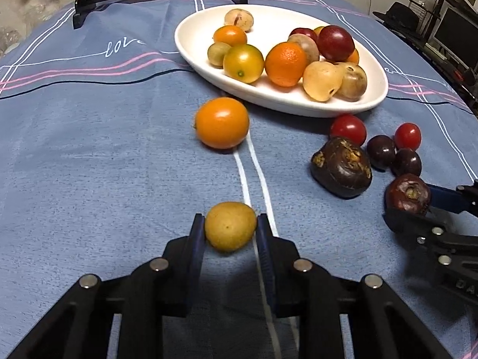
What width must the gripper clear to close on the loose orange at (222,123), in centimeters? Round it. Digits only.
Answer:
4
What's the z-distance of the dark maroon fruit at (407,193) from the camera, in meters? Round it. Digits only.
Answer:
0.14
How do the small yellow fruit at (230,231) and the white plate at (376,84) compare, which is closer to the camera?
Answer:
small yellow fruit
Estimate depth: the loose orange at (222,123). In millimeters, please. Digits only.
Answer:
156
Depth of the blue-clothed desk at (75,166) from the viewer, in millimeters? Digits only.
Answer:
152
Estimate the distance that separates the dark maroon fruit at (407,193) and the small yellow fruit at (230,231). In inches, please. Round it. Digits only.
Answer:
6
